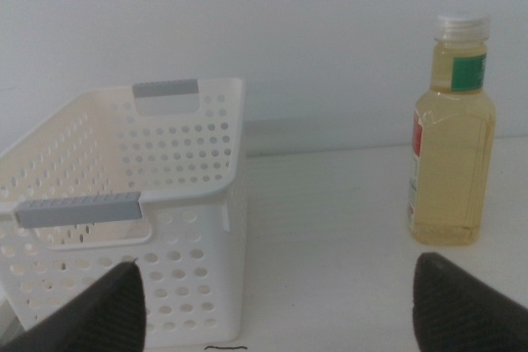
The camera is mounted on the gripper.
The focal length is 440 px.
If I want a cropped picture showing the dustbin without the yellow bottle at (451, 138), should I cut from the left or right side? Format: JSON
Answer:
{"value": "right"}
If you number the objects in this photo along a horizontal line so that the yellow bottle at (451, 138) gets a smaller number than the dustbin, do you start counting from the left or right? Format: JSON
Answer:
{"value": "right"}
